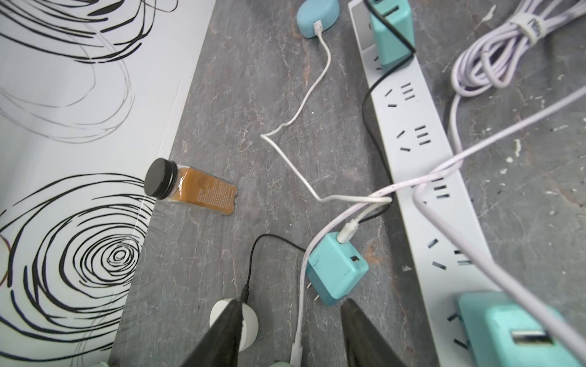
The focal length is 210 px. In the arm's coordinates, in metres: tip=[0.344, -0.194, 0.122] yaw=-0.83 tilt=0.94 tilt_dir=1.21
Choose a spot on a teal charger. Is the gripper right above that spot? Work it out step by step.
Teal charger: pixel (336, 265)
Where the gripper would land: (349, 284)
Gap right in the image: about -0.008 m
Gap up in the image: about 0.013 m
Image right, in the arm's axes = (cos(yaw), sin(yaw)) = (cos(-0.83), sin(-0.83)) = (0.675, -0.738)
Image up, in the arm's axes = (-sin(yaw), cos(yaw)) = (0.738, 0.675)
Move = gap right * image right + gap up * image up = -0.008 * (0.675, -0.738) + 0.013 * (0.738, 0.675) = (0.004, 0.015) m
New position = tip + move = (0.344, -0.194) + (0.004, 0.015) = (0.348, -0.179) m
Distance to move = sqrt(0.004^2 + 0.015^2) = 0.016 m
Lined up (within 0.02 m)? 0.016 < 0.02, so yes
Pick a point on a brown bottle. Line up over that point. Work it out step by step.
Brown bottle: pixel (174, 182)
Where the gripper would land: (349, 284)
Gap right in the image: about -0.165 m
Gap up in the image: about 0.094 m
Image right, in the arm's axes = (cos(yaw), sin(yaw)) = (cos(-0.83), sin(-0.83)) = (0.675, -0.738)
Image up, in the arm's axes = (-sin(yaw), cos(yaw)) = (0.738, 0.675)
Move = gap right * image right + gap up * image up = -0.165 * (0.675, -0.738) + 0.094 * (0.738, 0.675) = (-0.042, 0.185) m
New position = tip + move = (0.344, -0.194) + (-0.042, 0.185) = (0.302, -0.009) m
Distance to move = sqrt((-0.042)^2 + 0.185^2) = 0.190 m
Lined up before moving (within 0.02 m)? 0.190 >= 0.02, so no
